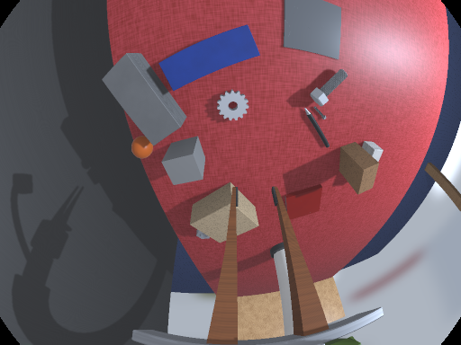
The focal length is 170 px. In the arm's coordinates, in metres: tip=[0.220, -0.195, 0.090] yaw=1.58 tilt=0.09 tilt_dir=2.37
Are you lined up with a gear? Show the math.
Gear: pixel (234, 110)
Going straight down, the gripper lands at: (238, 123)
Offset right in the picture ≈ -0.007 m
Offset up in the picture ≈ 0.022 m
Picture right, in the arm's axes = (cos(yaw), sin(yaw)) = (cos(1.58), sin(1.58)) = (-0.009, 1.000)
Picture up, in the arm's axes = (-sin(yaw), cos(yaw)) = (-1.000, -0.009)
Move = offset right × picture right + offset up × picture up = -0.007 × (-0.009, 1.000) + 0.022 × (-1.000, -0.009) = (-0.022, -0.007) m
New position = tip + move = (0.220, -0.195) + (-0.022, -0.007) = (0.198, -0.202) m
Length of the move = √((-0.022)² + (-0.007)²) = 0.023 m
Lined up (within 0.02 m)? 0.023 ≥ 0.02, so no
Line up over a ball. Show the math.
Ball: pixel (141, 147)
Going straight down, the gripper lands at: (238, 123)
Offset right in the picture ≈ -0.140 m
Offset up in the picture ≈ -0.017 m
Picture right, in the arm's axes = (cos(yaw), sin(yaw)) = (cos(1.58), sin(1.58)) = (-0.009, 1.000)
Picture up, in the arm's axes = (-sin(yaw), cos(yaw)) = (-1.000, -0.009)
Move = offset right × picture right + offset up × picture up = -0.140 × (-0.009, 1.000) + (-0.017) × (-1.000, -0.009) = (0.018, -0.140) m
New position = tip + move = (0.220, -0.195) + (0.018, -0.140) = (0.238, -0.335) m
Length of the move = √(0.018² + (-0.140)²) = 0.141 m
Lined up already (within 0.02 m)? 0.141 ≥ 0.02, so no
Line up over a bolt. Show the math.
Bolt: pixel (328, 87)
Going straight down, the gripper lands at: (238, 123)
Offset right in the picture ≈ 0.126 m
Offset up in the picture ≈ 0.068 m
Picture right, in the arm's axes = (cos(yaw), sin(yaw)) = (cos(1.58), sin(1.58)) = (-0.009, 1.000)
Picture up, in the arm's axes = (-sin(yaw), cos(yaw)) = (-1.000, -0.009)
Move = offset right × picture right + offset up × picture up = 0.126 × (-0.009, 1.000) + 0.068 × (-1.000, -0.009) = (-0.069, 0.125) m
New position = tip + move = (0.220, -0.195) + (-0.069, 0.125) = (0.151, -0.070) m
Length of the move = √((-0.069)² + 0.125²) = 0.143 m
Lined up already (within 0.02 m)? 0.143 ≥ 0.02, so no
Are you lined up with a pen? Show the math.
Pen: pixel (317, 128)
Going straight down, the gripper lands at: (238, 123)
Offset right in the picture ≈ 0.127 m
Offset up in the picture ≈ -0.001 m
Picture right, in the arm's axes = (cos(yaw), sin(yaw)) = (cos(1.58), sin(1.58)) = (-0.009, 1.000)
Picture up, in the arm's axes = (-sin(yaw), cos(yaw)) = (-1.000, -0.009)
Move = offset right × picture right + offset up × picture up = 0.127 × (-0.009, 1.000) + (-0.001) × (-1.000, -0.009) = (0.000, 0.127) m
New position = tip + move = (0.220, -0.195) + (0.000, 0.127) = (0.220, -0.068) m
Length of the move = √(0.000² + 0.127²) = 0.127 m
Lined up (within 0.02 m)? 0.127 ≥ 0.02, so no
